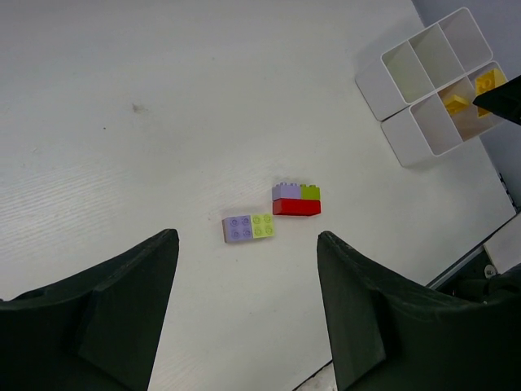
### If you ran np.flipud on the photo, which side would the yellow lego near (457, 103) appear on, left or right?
Right

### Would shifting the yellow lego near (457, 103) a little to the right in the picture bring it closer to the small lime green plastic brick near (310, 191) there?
No

